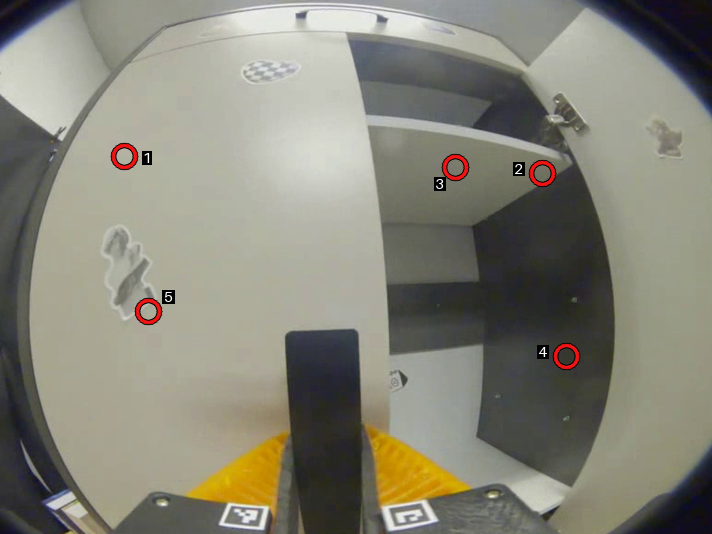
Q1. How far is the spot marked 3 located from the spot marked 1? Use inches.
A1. 12.4in

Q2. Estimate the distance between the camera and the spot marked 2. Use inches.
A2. 12.0in

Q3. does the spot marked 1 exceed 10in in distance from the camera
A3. No

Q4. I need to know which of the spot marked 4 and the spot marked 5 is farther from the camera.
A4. The spot marked 4

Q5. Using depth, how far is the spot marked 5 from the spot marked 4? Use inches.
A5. 16.6in

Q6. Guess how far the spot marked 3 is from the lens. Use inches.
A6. 11.7in

